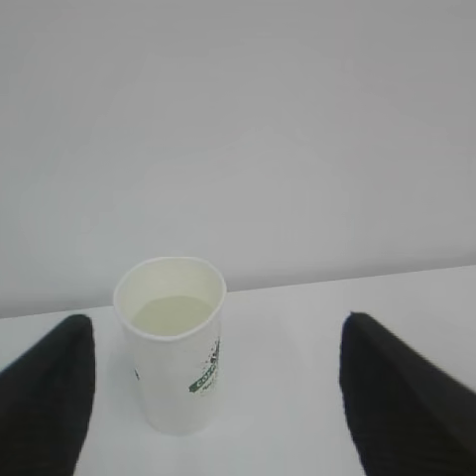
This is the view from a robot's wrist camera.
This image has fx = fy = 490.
> How long would the cup be if I held it up to a ruler? Reply in plain English.
Somewhere around 13.0 cm.
> To pick up the cup, how wide is it across? Reply in plain English.
About 6.7 cm, judging by the image.
